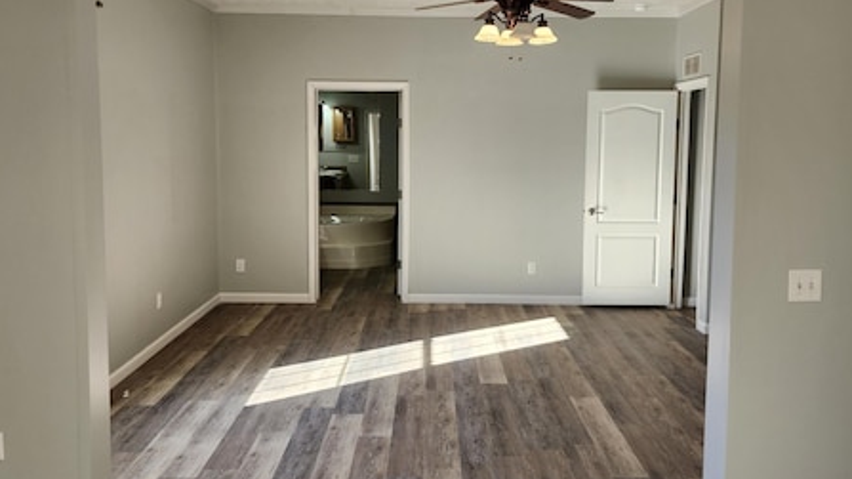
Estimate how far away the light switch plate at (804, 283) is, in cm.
278.5
